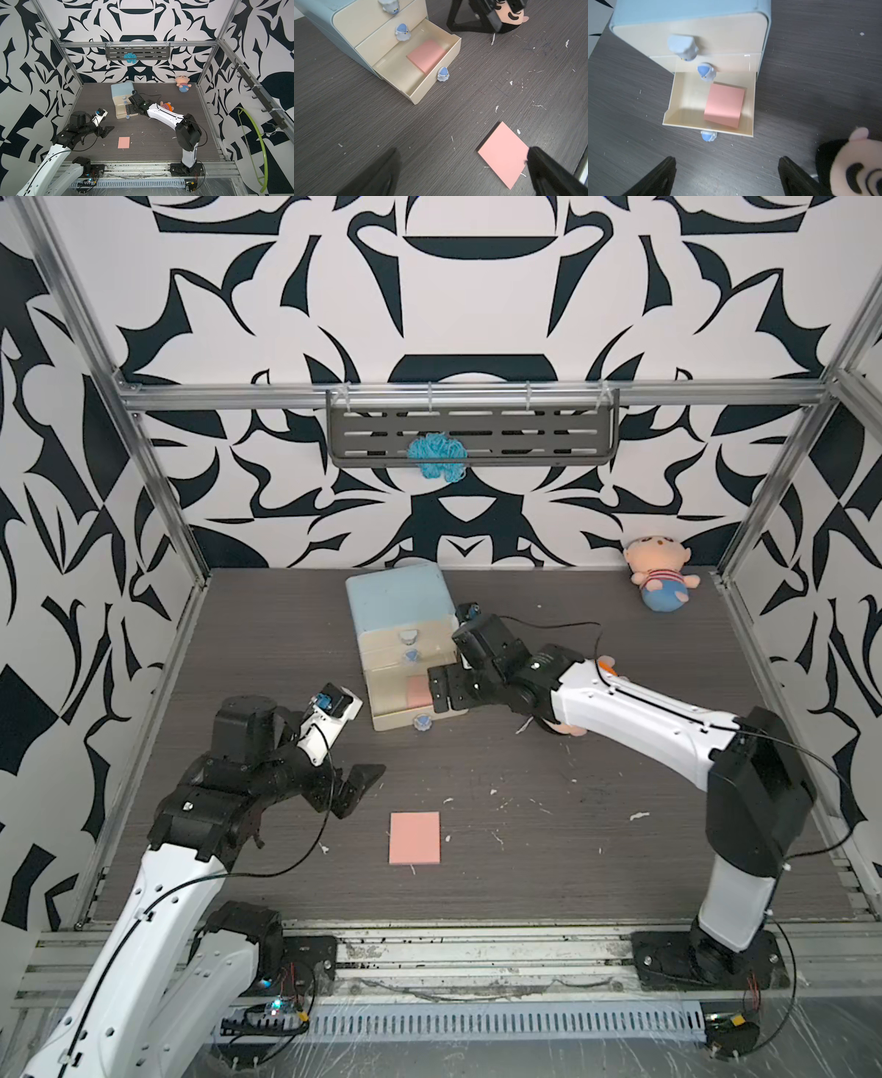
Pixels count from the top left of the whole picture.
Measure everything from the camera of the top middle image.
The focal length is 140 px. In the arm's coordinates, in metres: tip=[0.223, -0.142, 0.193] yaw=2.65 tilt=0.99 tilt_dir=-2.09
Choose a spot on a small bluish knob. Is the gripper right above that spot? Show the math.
Small bluish knob: at (442, 74)
Going straight down, the gripper lands at: (456, 159)
Error right in the image ≈ -0.032 m
Error up in the image ≈ 0.151 m
Image right, in the arm's axes = (cos(yaw), sin(yaw)) = (cos(2.65), sin(2.65)) = (-0.882, 0.472)
Image up, in the arm's axes = (-sin(yaw), cos(yaw)) = (-0.472, -0.882)
Move = error right · image right + error up · image up = -0.032 · (-0.882, 0.472) + 0.151 · (-0.472, -0.882) = (-0.043, -0.148) m
Goal = tip + move = (0.223, -0.142) + (-0.043, -0.148) = (0.180, -0.290) m
Length of the move = √((-0.043)² + (-0.148)²) = 0.154 m
Lined up (within 0.02 m)? 0.154 ≥ 0.02, so no
